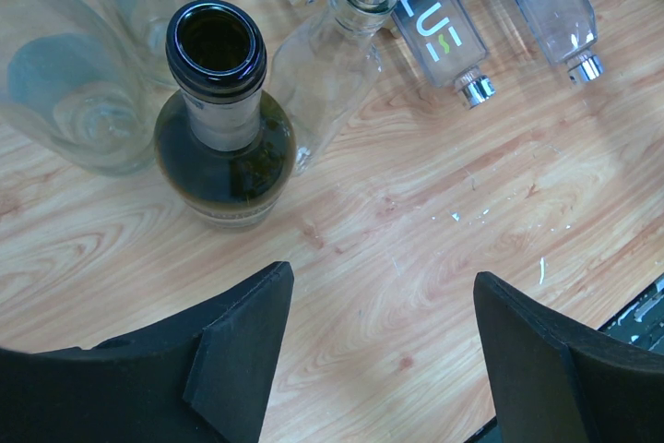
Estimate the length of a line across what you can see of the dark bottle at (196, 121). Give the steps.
Physical size ~ 6.1 cm
Edges: (154, 135), (271, 97)
Size in pixels = sqrt((271 - 154)**2 + (135 - 97)**2) = 123 px
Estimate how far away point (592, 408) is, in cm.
6.5
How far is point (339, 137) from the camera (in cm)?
42.7
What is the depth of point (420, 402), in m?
0.432
